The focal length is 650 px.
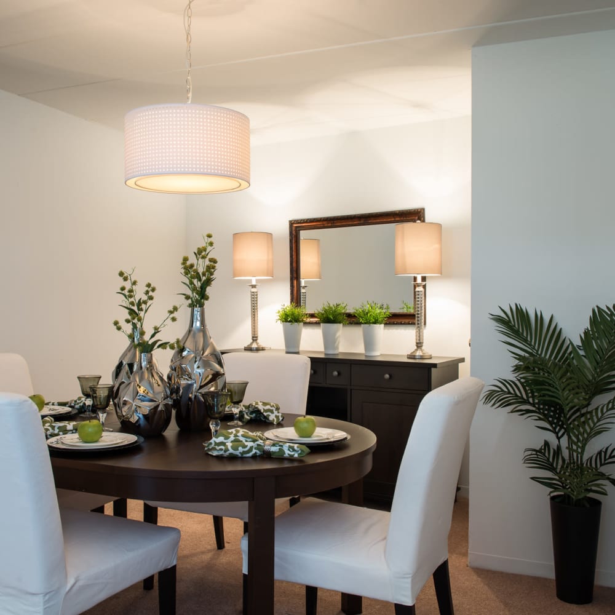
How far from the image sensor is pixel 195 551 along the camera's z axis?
10.2ft

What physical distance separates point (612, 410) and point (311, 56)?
209cm

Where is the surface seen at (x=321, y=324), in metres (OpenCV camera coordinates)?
(0.09, 0.11, 4.21)

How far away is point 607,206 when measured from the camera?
9.22ft

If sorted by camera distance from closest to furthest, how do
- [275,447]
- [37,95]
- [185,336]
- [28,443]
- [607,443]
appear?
1. [28,443]
2. [275,447]
3. [185,336]
4. [607,443]
5. [37,95]

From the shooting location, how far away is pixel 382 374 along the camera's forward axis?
374cm

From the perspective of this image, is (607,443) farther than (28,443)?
Yes

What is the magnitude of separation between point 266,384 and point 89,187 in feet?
6.35

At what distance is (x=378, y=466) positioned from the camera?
3.75 metres

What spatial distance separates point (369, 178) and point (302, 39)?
151 centimetres

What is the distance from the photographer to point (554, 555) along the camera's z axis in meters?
2.72

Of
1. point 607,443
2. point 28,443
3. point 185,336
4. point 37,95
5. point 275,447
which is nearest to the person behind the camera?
point 28,443

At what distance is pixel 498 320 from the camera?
114 inches

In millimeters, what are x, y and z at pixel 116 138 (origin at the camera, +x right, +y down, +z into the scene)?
(-1275, -1131, 4359)

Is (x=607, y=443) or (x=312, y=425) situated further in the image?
(x=607, y=443)

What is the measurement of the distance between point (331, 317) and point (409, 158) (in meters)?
1.12

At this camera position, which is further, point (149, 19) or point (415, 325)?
point (415, 325)

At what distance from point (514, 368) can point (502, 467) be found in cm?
49

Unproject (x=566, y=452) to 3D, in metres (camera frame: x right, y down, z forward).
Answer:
(1.15, 0.65, 2.90)

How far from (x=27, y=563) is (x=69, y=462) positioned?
31 centimetres

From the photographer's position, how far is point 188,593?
270 centimetres

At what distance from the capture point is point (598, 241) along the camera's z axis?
9.28ft

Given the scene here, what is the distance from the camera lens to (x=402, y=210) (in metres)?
4.16
